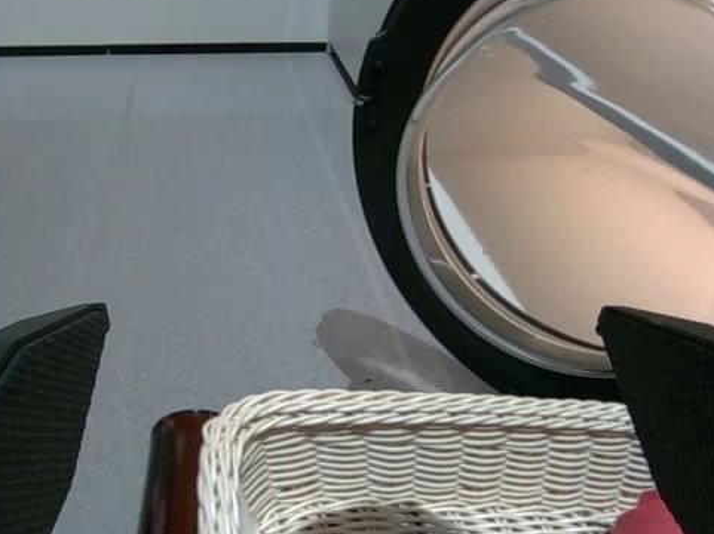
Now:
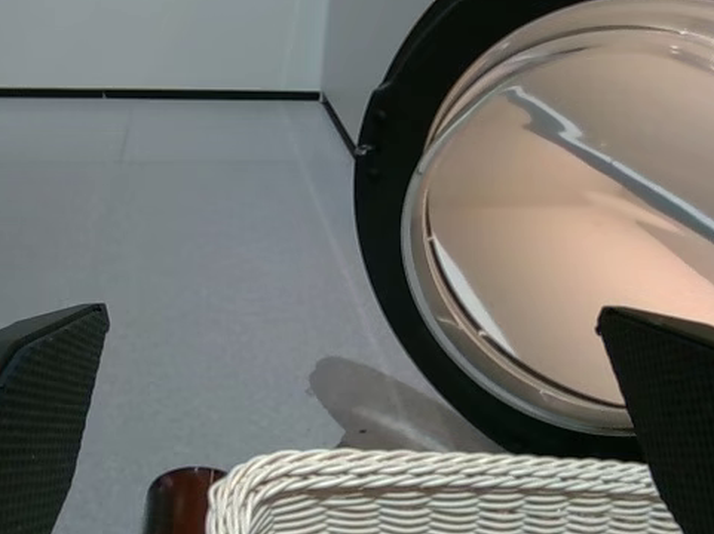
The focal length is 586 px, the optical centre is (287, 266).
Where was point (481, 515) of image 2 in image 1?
[465, 451]
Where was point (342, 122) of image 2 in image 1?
[349, 73]
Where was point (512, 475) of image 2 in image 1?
[494, 413]
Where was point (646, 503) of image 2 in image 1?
[625, 440]
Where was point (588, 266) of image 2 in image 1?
[584, 213]
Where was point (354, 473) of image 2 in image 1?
[341, 412]
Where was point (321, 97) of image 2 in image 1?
[328, 48]
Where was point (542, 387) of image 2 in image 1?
[536, 333]
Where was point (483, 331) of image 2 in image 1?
[478, 277]
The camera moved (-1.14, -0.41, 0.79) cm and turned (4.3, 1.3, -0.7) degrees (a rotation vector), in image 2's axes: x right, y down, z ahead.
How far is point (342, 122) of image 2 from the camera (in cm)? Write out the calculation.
In image 1: (349, 73)
Lens distortion: small
Without the rotation = (349, 73) rotated by (-4.3, -1.3, 0.7) degrees = (336, 122)
Shift in x = 336 - 342 = -6 px, too small to triangulate
Estimated depth ≈ 164.2 cm
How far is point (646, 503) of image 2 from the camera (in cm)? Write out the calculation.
In image 1: (625, 440)
Lens distortion: small
Without the rotation = (625, 440) rotated by (-4.3, -1.3, 0.7) degrees = (613, 491)
Shift in x = 613 - 646 = -33 px
Pixels from centre = 613 - 287 = 326 px
Depth = (focal length · move right - pixels from centre · move ahead) / shift = (586 · (-1.14) - 326 · 0.79) / (-33) = (-668.04 - 257.54) / (-33) = -925.58 / (-33) = 28.0 cm
